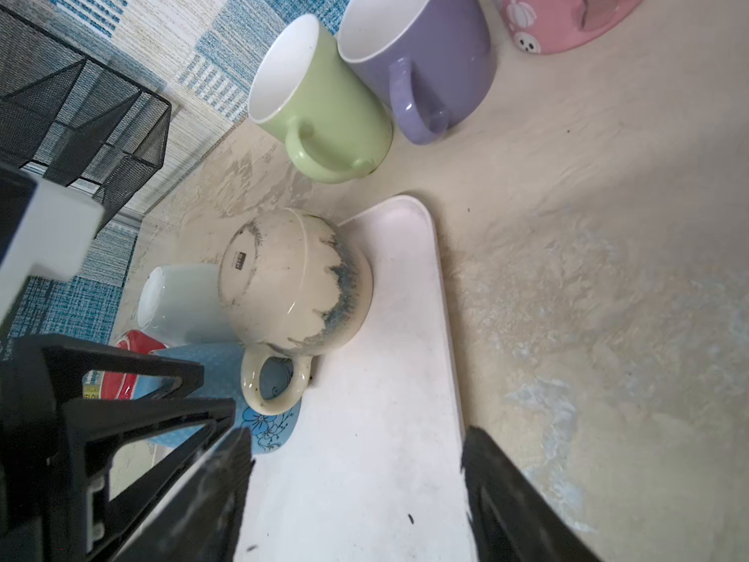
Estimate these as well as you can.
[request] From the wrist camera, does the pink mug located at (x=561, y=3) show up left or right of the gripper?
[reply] right
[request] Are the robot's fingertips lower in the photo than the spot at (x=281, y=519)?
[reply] no
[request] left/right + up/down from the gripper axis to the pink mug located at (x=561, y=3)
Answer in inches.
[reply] right by 4.3 in, then up by 4.8 in
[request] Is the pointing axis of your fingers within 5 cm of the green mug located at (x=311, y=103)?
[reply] no
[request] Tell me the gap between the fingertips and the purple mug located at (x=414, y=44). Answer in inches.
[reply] 7.7 in
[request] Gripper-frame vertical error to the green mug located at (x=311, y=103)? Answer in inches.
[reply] up by 2.9 in
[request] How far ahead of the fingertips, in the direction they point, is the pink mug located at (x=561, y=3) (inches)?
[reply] 6.3 in
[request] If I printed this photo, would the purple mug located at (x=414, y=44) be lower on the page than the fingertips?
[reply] no
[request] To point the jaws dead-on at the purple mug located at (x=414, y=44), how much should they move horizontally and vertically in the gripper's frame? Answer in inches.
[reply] right by 1.2 in, then up by 4.1 in
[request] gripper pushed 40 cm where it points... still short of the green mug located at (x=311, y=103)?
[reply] no
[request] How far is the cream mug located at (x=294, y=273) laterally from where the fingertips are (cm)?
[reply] left by 4.0 cm
